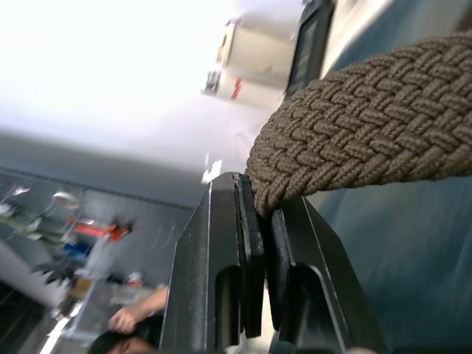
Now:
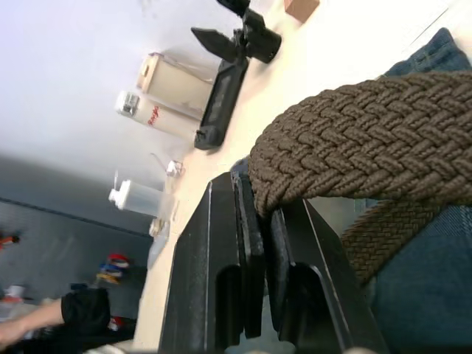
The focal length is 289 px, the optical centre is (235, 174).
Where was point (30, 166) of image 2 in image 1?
[133, 161]
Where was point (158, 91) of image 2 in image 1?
[238, 61]
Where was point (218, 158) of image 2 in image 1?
hidden
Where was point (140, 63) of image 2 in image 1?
[217, 37]
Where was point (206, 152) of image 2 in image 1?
hidden
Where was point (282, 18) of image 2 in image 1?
out of view
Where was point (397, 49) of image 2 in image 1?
out of view
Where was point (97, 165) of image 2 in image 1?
[188, 153]
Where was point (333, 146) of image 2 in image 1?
on the gripper
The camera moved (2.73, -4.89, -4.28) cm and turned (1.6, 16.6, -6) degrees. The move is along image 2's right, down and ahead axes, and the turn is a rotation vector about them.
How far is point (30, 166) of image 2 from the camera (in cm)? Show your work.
In image 1: (133, 161)
Lens distortion: small
With the camera's turn undone = (133, 161) rotated by (-1.6, -16.6, 6) degrees = (27, 150)
Disparity in y = 150 - 166 = -16 px
Pixels from centre = 150 - 174 = -24 px
Depth = (focal length × move down - pixels from centre × move ahead) / disparity = (289 × (-4.89) - (-24) × (-4.28)) / (-16) = (-1413.21 - 102.72) / (-16) = -1515.93 / (-16) = 94.7 cm
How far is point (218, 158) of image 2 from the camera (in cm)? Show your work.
In image 1: hidden, so can't triangulate
Depth by eye ≈ 58.7 cm
